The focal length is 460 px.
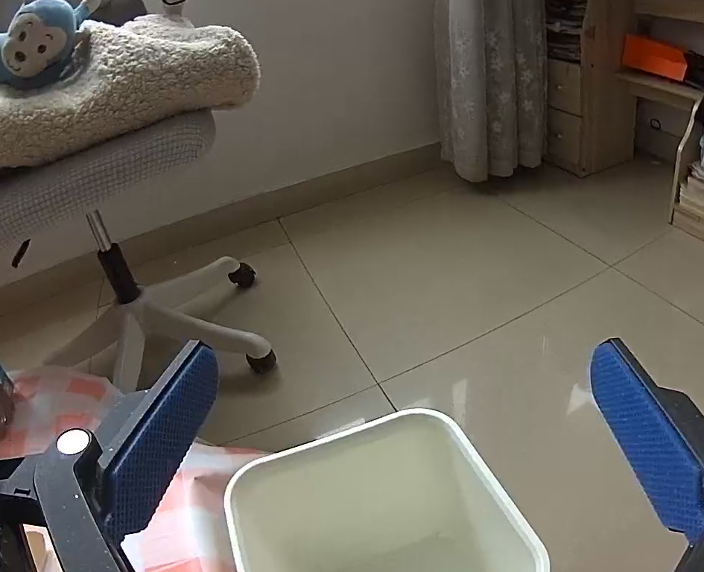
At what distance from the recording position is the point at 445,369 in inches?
32.57

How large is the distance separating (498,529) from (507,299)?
2.158 feet

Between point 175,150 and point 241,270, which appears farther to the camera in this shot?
point 241,270

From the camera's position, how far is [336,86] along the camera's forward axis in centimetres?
130.4

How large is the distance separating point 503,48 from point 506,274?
0.629 meters

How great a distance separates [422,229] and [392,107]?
0.456m

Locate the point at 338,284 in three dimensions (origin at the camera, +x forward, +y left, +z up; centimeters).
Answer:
(110.1, 3.2, 0.4)

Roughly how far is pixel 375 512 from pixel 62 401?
0.418 meters

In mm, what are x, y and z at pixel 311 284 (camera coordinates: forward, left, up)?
(1113, 97, 2)

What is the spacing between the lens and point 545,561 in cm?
27.8

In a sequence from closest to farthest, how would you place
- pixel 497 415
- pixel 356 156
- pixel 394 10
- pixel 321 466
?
pixel 321 466 < pixel 497 415 < pixel 394 10 < pixel 356 156

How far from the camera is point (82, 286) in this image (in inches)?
50.93

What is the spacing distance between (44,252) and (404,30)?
1.348 meters

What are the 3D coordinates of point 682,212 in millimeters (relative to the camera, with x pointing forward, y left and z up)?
(970, -865, 167)

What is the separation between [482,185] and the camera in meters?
1.382

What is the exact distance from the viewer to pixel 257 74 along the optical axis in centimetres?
59.9

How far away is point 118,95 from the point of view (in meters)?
0.490

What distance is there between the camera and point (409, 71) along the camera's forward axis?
4.431 ft

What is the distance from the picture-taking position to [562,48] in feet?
3.768

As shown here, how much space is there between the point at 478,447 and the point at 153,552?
1.674 feet

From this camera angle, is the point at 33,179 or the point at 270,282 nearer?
the point at 33,179

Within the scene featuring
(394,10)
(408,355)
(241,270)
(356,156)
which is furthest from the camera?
(356,156)

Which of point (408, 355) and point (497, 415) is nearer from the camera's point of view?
point (497, 415)
